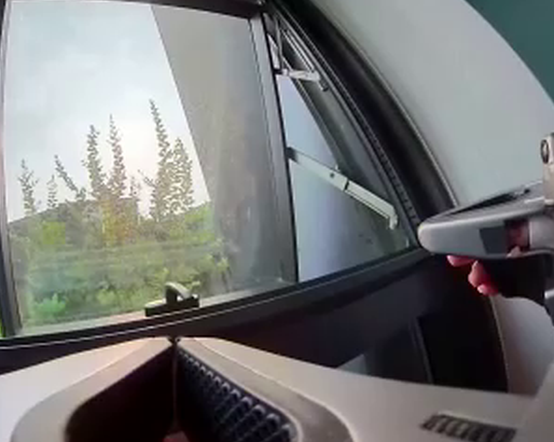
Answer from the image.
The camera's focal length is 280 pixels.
How far from the camera would you say point 180,150 is in cm? -> 60.3 cm
How far from the camera would you say point 269,170 is in cm? -> 76.2 cm
How far from the camera would you say point 140,278 is in cm? -> 55.3 cm
